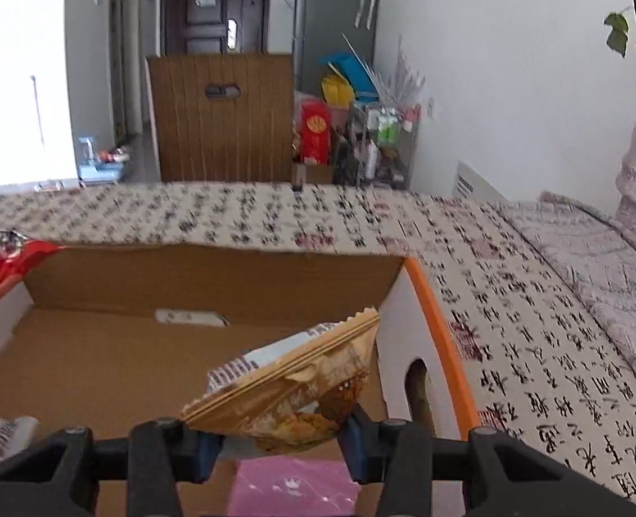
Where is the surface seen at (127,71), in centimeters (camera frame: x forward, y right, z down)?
(333.5, -170.9, -179.0)

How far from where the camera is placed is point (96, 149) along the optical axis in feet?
8.699

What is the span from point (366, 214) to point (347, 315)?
24.2cm

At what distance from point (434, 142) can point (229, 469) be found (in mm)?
1751

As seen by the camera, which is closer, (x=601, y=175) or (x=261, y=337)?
(x=261, y=337)

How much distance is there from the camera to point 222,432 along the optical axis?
98 mm

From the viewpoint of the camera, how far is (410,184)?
204.6cm

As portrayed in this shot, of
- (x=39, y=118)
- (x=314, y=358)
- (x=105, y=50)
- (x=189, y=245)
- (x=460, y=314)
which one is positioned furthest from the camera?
(x=105, y=50)

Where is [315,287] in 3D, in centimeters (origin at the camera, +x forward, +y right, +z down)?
(31.2, -0.2, 2.1)

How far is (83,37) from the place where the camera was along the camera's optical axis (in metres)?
2.273

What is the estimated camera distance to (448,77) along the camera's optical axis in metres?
1.565

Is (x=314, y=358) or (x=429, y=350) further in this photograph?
(x=429, y=350)

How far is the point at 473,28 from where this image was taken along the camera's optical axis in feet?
4.304

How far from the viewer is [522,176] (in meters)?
1.092

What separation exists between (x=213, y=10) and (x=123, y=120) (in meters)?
1.699

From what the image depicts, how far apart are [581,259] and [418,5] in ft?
6.149

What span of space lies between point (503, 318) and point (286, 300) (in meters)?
0.210

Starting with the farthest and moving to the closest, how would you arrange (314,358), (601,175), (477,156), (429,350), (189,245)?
(477,156) > (601,175) > (189,245) > (429,350) > (314,358)

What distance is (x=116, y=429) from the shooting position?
8.90 inches

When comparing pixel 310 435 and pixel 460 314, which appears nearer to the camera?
pixel 310 435

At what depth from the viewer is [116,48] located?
2974 mm

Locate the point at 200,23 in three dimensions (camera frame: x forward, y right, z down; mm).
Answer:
(3966, -1212, -2627)

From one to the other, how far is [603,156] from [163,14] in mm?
4554
